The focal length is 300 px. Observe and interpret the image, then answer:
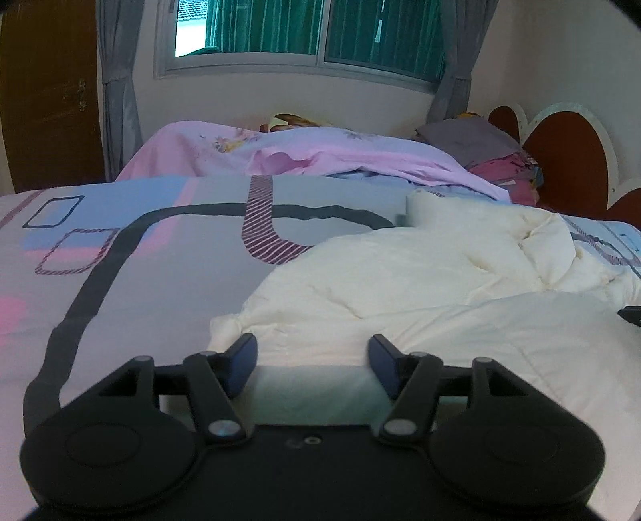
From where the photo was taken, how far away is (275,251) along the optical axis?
0.728 feet

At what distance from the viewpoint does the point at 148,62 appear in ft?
3.39

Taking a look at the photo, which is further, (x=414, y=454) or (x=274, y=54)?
(x=274, y=54)

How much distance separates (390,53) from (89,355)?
1.84 m

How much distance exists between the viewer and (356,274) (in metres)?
0.16

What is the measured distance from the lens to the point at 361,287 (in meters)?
0.16

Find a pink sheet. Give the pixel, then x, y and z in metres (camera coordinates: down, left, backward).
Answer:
(320,156), at (-0.190, -0.006, -0.467)

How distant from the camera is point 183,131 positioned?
709 mm

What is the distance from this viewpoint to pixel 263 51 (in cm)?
123.3

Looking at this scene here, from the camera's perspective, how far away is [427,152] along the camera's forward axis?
60.8cm

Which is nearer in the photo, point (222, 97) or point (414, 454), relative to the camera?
point (414, 454)

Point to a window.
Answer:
(313,28)

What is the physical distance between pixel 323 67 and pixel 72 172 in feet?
4.84

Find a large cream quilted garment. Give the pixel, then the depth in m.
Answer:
(440,289), 0.171 m

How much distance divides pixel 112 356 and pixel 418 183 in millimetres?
496

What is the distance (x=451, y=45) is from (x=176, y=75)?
150.8 cm

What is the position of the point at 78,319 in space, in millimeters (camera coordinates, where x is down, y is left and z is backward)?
(29, 148, -141)

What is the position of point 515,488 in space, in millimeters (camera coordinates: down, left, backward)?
(40, -37, -35)

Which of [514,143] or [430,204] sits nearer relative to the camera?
[430,204]

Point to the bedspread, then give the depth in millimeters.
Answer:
[119, 256], 192 millimeters

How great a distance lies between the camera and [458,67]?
4.283 ft
